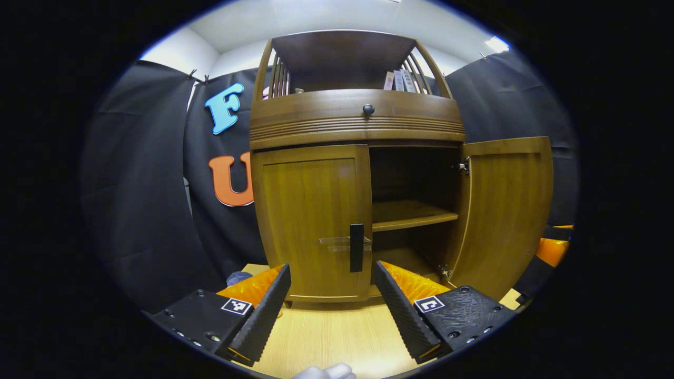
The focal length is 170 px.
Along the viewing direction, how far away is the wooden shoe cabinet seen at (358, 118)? ~13.0 inches
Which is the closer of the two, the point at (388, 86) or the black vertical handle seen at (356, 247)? the black vertical handle seen at (356, 247)
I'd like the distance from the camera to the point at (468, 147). ~11.9 inches
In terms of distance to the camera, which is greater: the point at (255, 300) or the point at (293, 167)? the point at (293, 167)
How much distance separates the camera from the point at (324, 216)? ~14.5 inches
